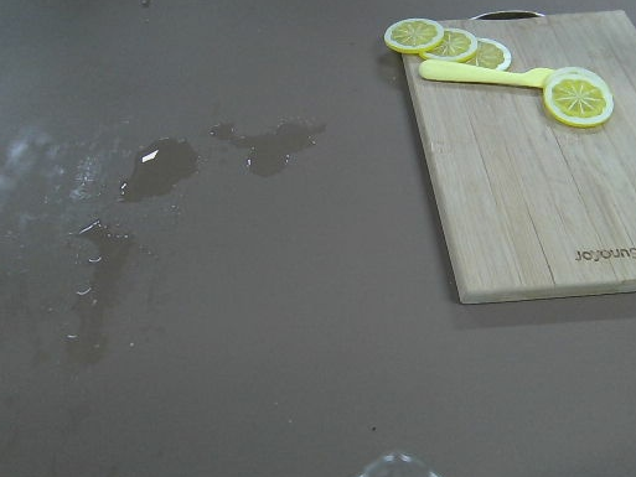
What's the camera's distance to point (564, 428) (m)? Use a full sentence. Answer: Relative to the camera, point (564, 428) sits at a depth of 0.347 metres.
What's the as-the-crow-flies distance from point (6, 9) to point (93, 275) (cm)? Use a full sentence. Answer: The 3D distance between point (6, 9) and point (93, 275) comes to 40.7 centimetres.
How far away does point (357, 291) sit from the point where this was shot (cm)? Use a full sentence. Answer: Point (357, 291) has a depth from the camera of 41.4 centimetres.
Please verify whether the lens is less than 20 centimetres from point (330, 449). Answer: no
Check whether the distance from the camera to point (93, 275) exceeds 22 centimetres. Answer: yes
